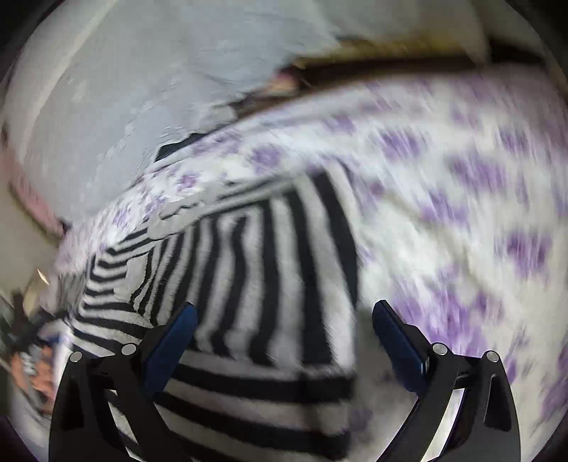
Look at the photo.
Give a pixel on the sweater, and its distance along the optical axis in mm. (Use "not visible" if it's out of view.)
(256, 270), 166 mm
camera distance: the point at (409, 93) less than the point at (419, 340)?
No.
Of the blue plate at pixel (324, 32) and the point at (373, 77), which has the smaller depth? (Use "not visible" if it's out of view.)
not visible
